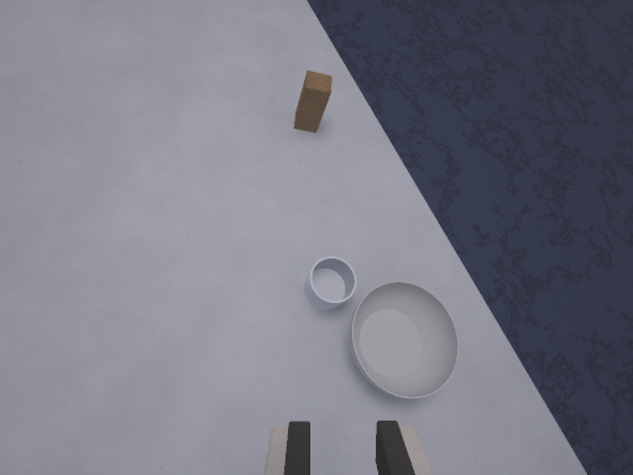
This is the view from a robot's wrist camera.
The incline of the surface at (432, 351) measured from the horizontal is 49 deg.
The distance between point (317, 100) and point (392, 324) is 251 millimetres.
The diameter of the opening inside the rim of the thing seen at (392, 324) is 104 millimetres.
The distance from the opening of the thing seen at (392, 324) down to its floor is 36 millimetres.
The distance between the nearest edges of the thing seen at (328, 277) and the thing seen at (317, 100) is 171 millimetres.
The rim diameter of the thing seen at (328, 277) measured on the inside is 42 millimetres.
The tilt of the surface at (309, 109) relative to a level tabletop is 90 deg.
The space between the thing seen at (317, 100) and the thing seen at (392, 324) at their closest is 204 millimetres.
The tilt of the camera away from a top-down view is 27 deg.
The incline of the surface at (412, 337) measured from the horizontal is 1 deg.
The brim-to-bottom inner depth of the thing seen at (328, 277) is 27 millimetres.
